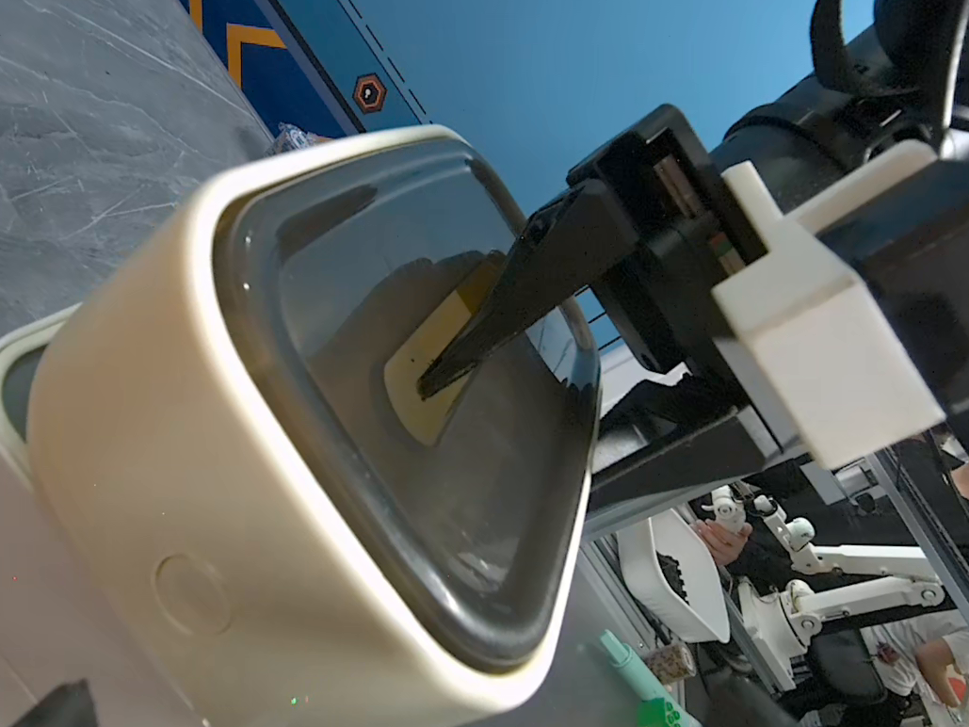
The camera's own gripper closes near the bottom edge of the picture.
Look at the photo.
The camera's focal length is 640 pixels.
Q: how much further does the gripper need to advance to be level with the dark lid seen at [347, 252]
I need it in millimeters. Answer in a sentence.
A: The fingertips would draw even with the dark lid seen at [347, 252] after a forward move of 79 mm.
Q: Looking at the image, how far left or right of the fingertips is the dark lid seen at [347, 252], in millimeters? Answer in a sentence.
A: Measured left/right from the fingertips, the dark lid seen at [347, 252] sits 14 mm left.
